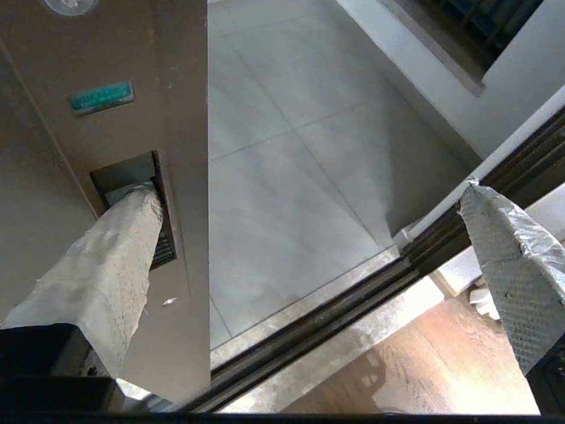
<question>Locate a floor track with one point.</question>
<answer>314,329</answer>
